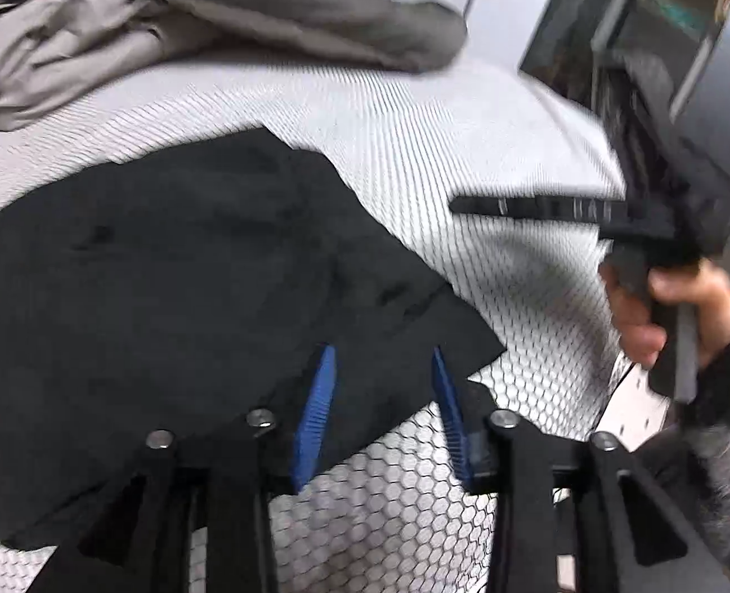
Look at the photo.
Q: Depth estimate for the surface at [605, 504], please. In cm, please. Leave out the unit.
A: 4.9
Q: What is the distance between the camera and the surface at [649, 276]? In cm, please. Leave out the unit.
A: 14.9
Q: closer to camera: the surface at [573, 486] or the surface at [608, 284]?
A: surface at [573, 486]
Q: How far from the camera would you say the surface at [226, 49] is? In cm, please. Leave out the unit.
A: 46.8
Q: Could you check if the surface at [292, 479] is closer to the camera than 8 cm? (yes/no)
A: Yes
